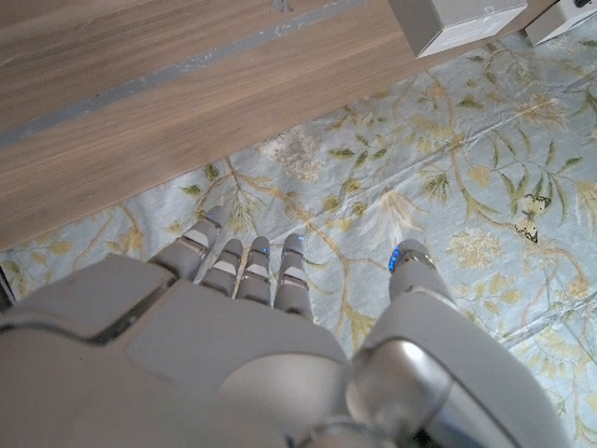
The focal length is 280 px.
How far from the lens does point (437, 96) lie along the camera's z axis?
0.59 metres

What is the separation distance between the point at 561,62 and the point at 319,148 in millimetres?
597

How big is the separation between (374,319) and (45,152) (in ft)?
1.68

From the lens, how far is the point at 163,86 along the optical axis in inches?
10.98

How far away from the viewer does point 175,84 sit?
0.28 m

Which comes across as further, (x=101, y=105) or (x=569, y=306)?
(x=569, y=306)

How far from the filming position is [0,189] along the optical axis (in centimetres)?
29.2

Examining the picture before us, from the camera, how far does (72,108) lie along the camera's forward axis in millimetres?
244

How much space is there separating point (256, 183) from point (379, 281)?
0.28 meters

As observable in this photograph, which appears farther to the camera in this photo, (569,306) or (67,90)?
(569,306)

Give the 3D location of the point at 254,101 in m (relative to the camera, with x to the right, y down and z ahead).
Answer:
(-0.064, -0.159, 0.391)

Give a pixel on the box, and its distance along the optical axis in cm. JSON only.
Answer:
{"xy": [459, 19], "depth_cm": 23.0}

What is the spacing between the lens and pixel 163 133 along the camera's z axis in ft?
1.16

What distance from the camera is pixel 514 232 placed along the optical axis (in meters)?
0.53

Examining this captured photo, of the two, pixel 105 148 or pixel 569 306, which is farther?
pixel 569 306

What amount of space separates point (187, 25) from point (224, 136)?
0.22 meters

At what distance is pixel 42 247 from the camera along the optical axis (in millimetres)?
455

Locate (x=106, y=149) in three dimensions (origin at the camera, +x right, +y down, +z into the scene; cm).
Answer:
(-23.7, -8.4, 32.4)
